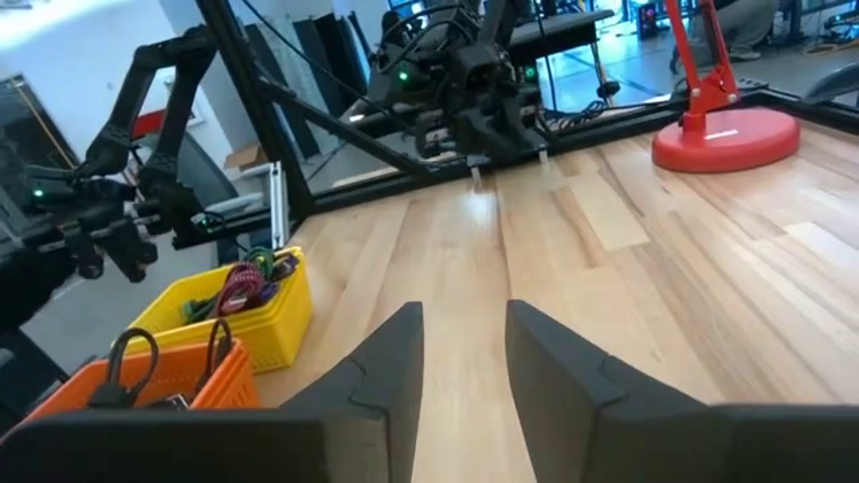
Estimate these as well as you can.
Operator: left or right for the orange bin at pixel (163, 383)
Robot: left
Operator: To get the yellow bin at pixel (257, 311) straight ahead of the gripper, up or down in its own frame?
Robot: down
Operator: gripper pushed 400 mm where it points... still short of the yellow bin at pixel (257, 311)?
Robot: no
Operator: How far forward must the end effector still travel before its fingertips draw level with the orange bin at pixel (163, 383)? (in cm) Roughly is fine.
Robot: about 19 cm
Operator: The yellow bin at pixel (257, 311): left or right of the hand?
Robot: left
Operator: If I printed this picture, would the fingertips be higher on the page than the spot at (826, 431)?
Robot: yes
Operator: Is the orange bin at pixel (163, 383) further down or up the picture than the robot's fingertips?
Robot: down
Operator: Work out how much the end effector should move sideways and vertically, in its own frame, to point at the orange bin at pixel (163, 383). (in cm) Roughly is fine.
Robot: left: 22 cm and down: 17 cm
